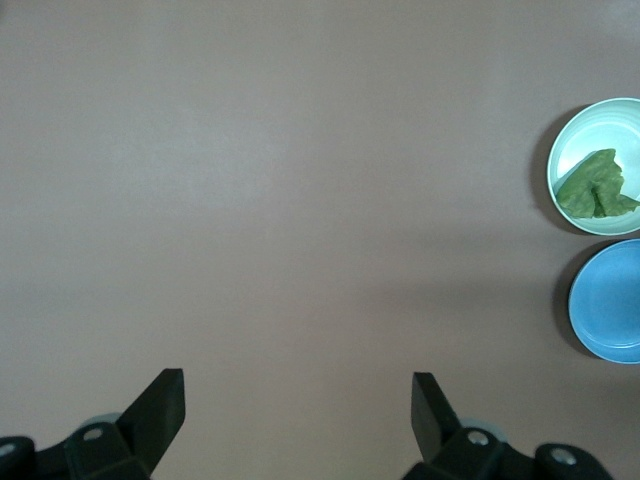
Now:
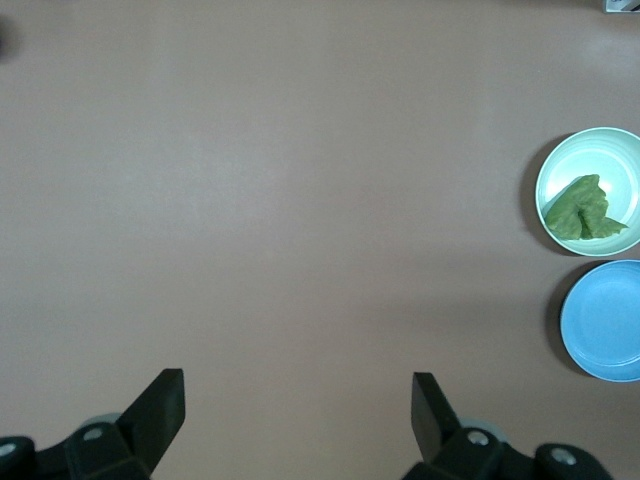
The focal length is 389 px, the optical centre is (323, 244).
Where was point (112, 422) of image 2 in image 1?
on the gripper
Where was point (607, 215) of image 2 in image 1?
[622, 192]
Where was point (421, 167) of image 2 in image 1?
[427, 141]
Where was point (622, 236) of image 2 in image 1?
[636, 214]
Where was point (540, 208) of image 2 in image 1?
[552, 185]
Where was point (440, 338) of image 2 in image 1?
[444, 320]
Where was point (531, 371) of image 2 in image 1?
[537, 353]
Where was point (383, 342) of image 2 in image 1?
[386, 324]
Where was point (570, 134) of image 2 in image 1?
[586, 106]
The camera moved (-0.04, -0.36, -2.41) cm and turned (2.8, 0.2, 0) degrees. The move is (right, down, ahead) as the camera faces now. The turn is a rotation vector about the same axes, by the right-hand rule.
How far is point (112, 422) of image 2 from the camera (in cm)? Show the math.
In image 1: it moves with the camera, so can't triangulate
Depth ≈ 11.2 cm
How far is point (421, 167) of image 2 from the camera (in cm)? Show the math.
In image 1: (427, 141)
Lens distortion: small
With the camera's turn undone = (427, 141) rotated by (-2.8, -0.2, 0) degrees = (424, 161)
Shift in y = 161 - 167 = -6 px, too small to triangulate
Depth ≈ 61.9 cm
